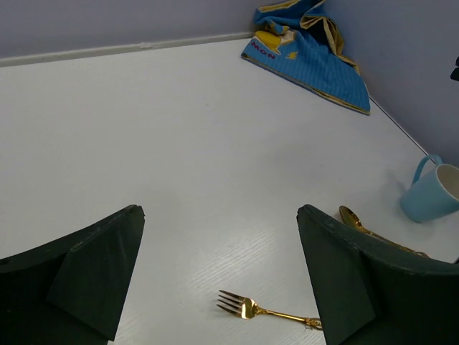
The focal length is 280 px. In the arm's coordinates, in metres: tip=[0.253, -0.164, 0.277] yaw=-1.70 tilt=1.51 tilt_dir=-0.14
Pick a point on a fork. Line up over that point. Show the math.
Fork: pixel (242, 307)
Where the gripper would land: (177, 305)
Error right in the image ~ 0.086 m
Error up in the image ~ 0.002 m
Image right, in the arm's axes = (cos(yaw), sin(yaw)) = (cos(-1.70), sin(-1.70)) = (-0.129, -0.992)
Image up, in the arm's axes = (-sin(yaw), cos(yaw)) = (0.992, -0.129)
Move = error right * image right + error up * image up = 0.086 * (-0.129, -0.992) + 0.002 * (0.992, -0.129) = (-0.009, -0.086) m
Target = tip + move = (0.253, -0.164) + (-0.009, -0.086) = (0.244, -0.250) m
Distance to move = sqrt((-0.009)**2 + (-0.086)**2) = 0.086 m
Already lined up (within 0.02 m)? 0.086 >= 0.02, so no
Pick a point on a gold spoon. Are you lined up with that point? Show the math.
Gold spoon: pixel (349, 218)
Where the gripper would land: (177, 305)
Error right in the image ~ 0.278 m
Error up in the image ~ 0.148 m
Image right, in the arm's axes = (cos(yaw), sin(yaw)) = (cos(-1.70), sin(-1.70)) = (-0.129, -0.992)
Image up, in the arm's axes = (-sin(yaw), cos(yaw)) = (0.992, -0.129)
Move = error right * image right + error up * image up = 0.278 * (-0.129, -0.992) + 0.148 * (0.992, -0.129) = (0.111, -0.295) m
Target = tip + move = (0.253, -0.164) + (0.111, -0.295) = (0.364, -0.459) m
Distance to move = sqrt(0.111**2 + (-0.295)**2) = 0.315 m
Lined up (within 0.02 m)? 0.315 >= 0.02, so no
